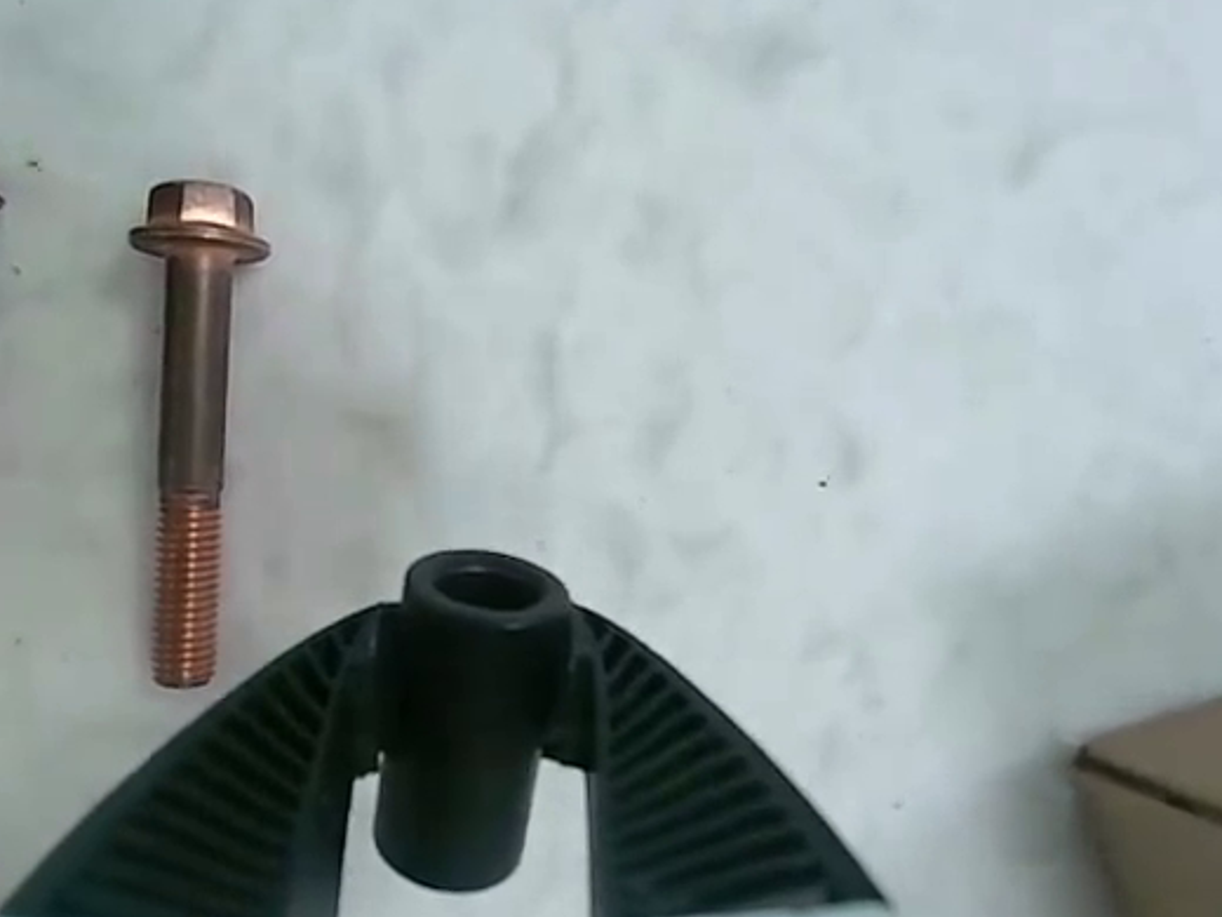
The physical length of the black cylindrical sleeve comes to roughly 0.040 meters.
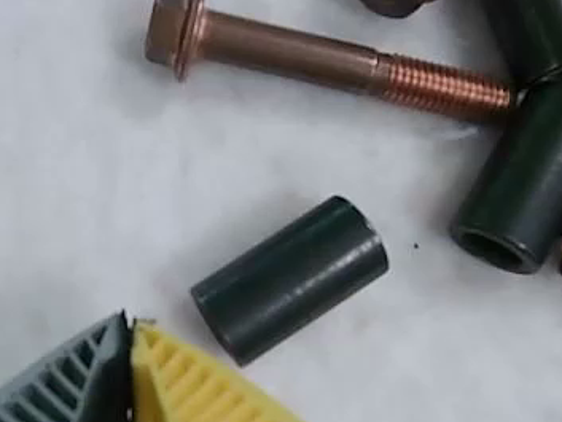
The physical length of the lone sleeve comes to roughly 0.038 meters.
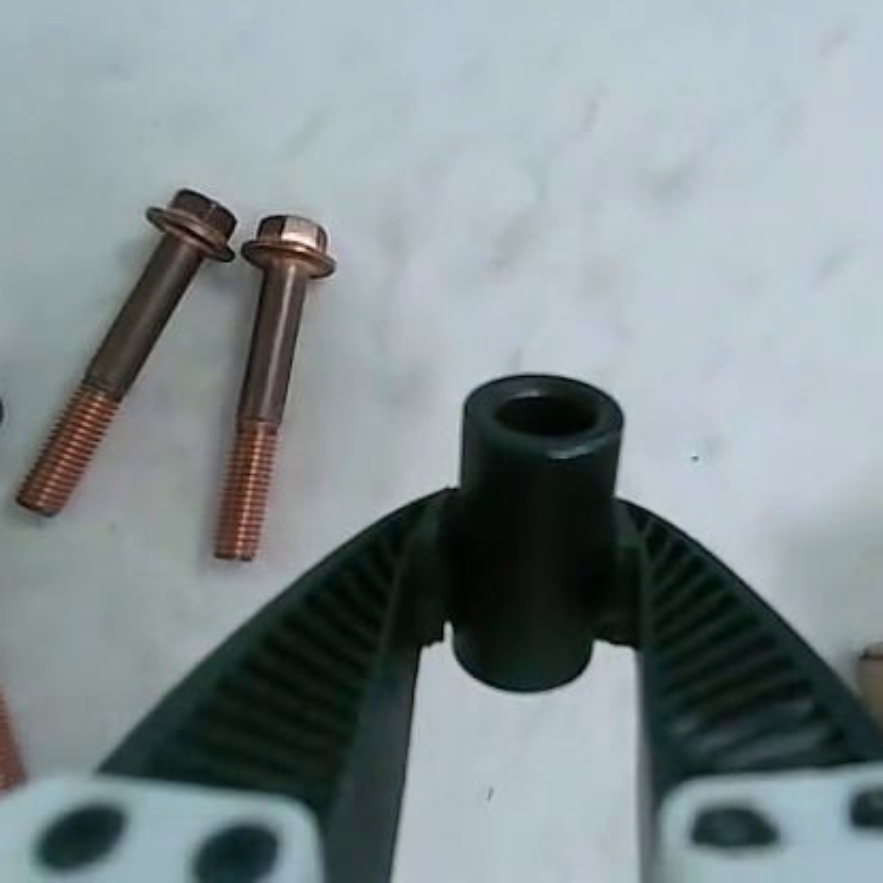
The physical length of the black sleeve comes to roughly 0.042 meters.
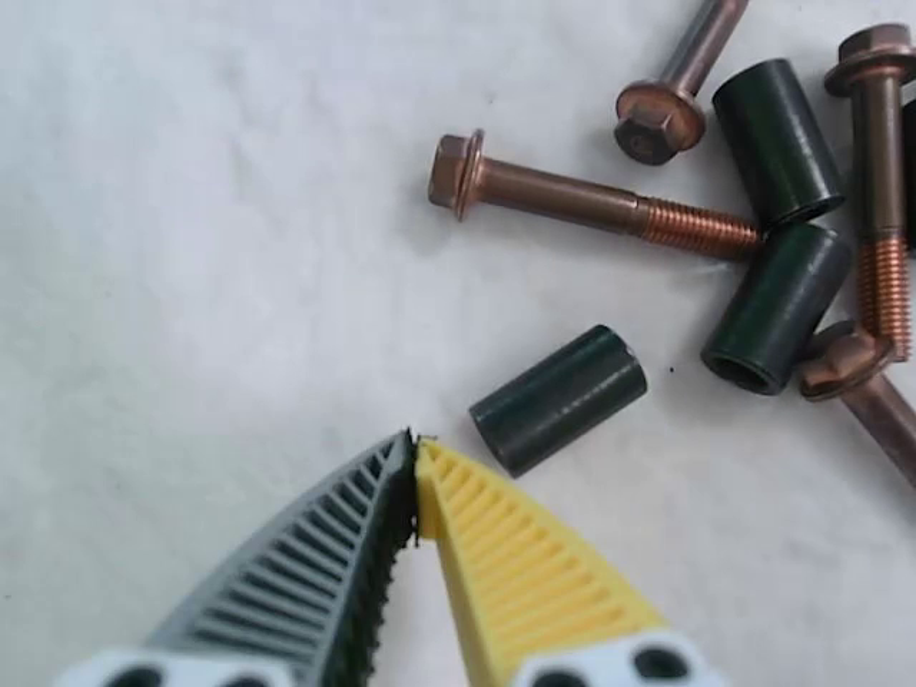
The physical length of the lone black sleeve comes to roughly 0.038 meters.
